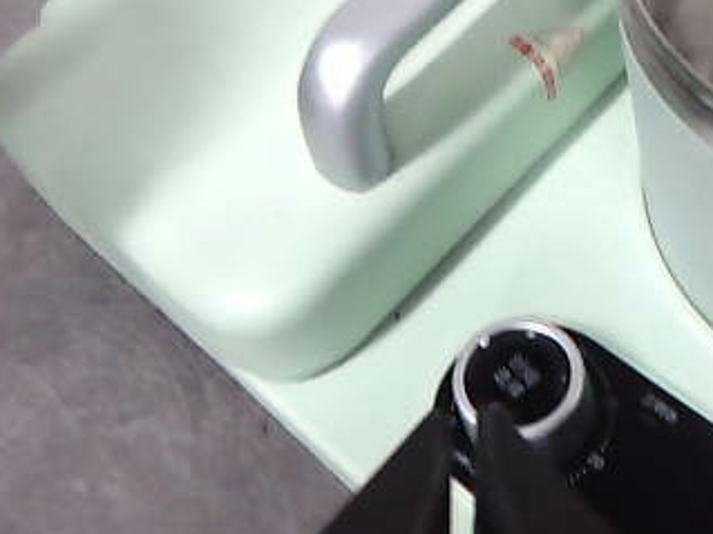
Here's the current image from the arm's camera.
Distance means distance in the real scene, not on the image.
Judging from the image, how far is the spot at (501, 450) from the spot at (450, 389)? No need to be exact.
Answer: Approx. 0.15 meters
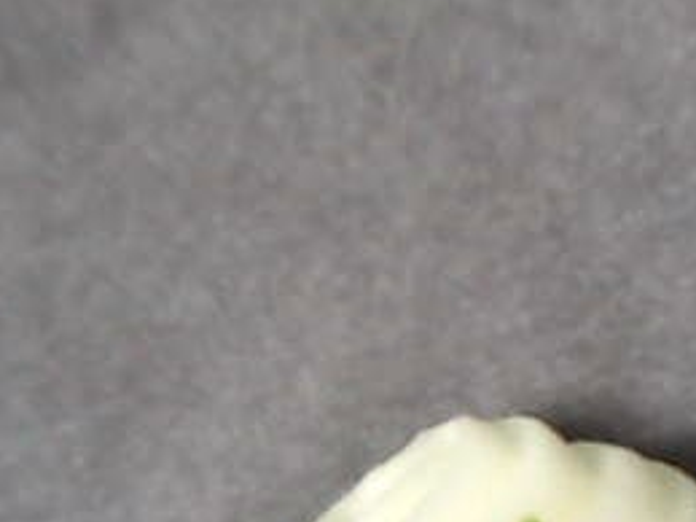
Judging from the image, how far is the spot at (506, 168) from the spot at (154, 300)? No need to be exact.
Answer: Approx. 0.05 meters
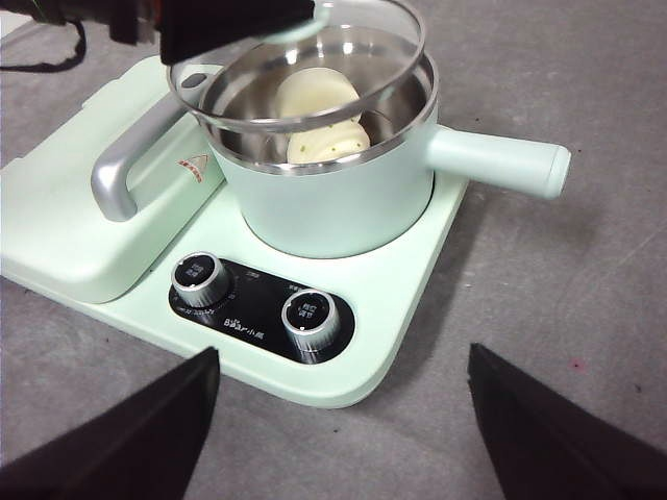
Judging from the image, how far is the worktop at (584, 311) from the spot at (296, 294)? No need to be exact.
Answer: Approx. 0.21 meters
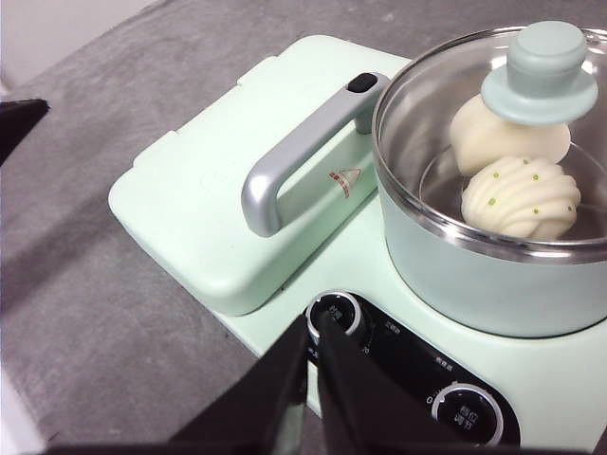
Judging from the image, how far is the spot at (160, 225) from the ridged bun at (520, 197)? No need to be exact.
Answer: Approx. 0.23 meters
